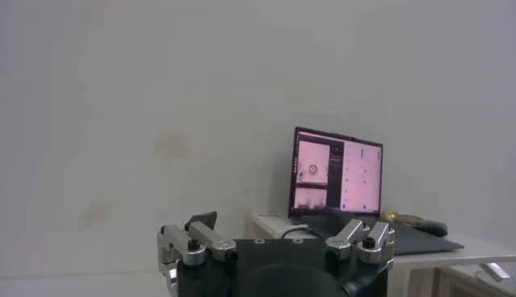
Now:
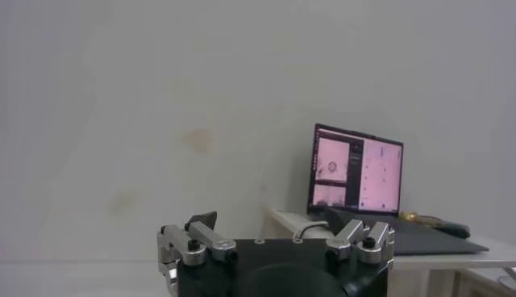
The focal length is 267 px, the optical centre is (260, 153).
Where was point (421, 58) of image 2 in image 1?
[398, 61]
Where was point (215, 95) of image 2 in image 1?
[193, 99]
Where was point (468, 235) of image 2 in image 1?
[445, 233]
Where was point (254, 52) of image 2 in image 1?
[232, 55]
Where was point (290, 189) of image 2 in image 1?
[272, 193]
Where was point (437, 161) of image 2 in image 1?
[416, 161]
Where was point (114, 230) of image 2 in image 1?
[88, 241]
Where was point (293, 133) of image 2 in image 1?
[273, 136]
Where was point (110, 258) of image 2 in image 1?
[83, 271]
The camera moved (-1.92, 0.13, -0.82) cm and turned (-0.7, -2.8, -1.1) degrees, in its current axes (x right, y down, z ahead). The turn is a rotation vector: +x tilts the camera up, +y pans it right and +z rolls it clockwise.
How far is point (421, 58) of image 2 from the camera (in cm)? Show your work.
In image 1: (398, 61)
Lens distortion: small
With the camera's turn undone = (398, 61) rotated by (0.7, 2.8, 1.1) degrees = (417, 58)
Parallax in x = 417 - 421 = -4 px, too small to triangulate
Depth by eye ≈ 96.6 cm
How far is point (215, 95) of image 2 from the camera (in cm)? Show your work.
In image 1: (193, 99)
Lens distortion: small
With the camera's turn undone = (193, 99) rotated by (0.7, 2.8, 1.1) degrees = (208, 95)
Parallax in x = 208 - 215 = -7 px, too small to triangulate
Depth by eye ≈ 71.9 cm
